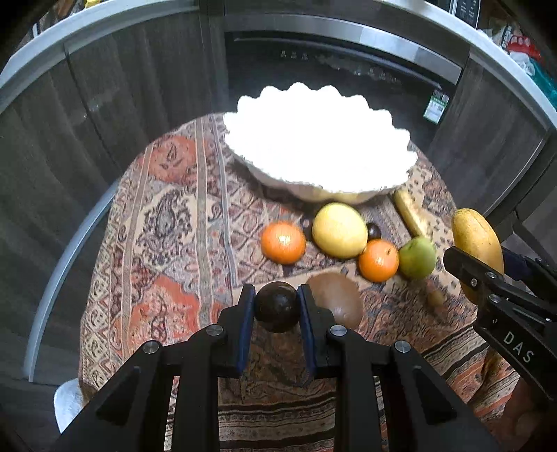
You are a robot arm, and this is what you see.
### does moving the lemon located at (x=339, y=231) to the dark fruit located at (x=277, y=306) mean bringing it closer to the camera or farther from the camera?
Closer

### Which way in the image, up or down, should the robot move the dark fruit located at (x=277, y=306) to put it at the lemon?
Up

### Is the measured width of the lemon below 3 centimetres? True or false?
False

